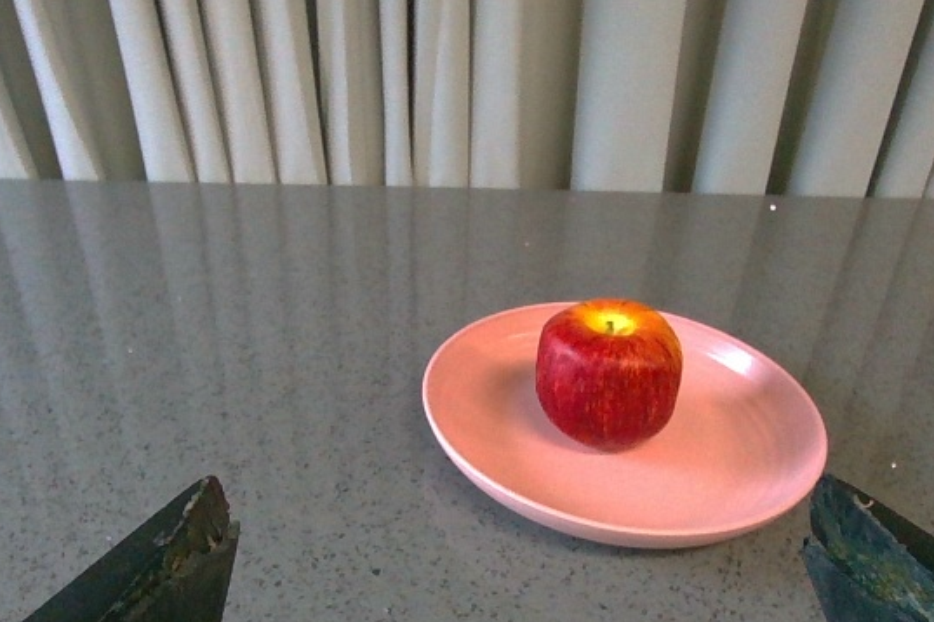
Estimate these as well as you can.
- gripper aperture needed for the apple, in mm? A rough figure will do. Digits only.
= 65
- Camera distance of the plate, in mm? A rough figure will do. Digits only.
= 335
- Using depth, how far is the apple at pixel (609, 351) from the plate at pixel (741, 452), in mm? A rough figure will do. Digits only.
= 92
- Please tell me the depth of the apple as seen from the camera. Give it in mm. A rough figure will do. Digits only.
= 306
